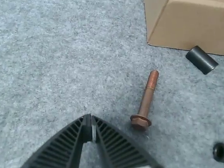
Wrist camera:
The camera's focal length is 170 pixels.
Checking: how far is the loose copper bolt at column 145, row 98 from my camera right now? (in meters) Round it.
The z-distance from the camera to the loose copper bolt at column 145, row 98 is 0.18m.
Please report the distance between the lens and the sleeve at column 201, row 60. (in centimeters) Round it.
Relative to the camera, the sleeve at column 201, row 60 sits at a depth of 21cm.
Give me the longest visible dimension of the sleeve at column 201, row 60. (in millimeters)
Physically, the sleeve at column 201, row 60 is about 34mm in length.
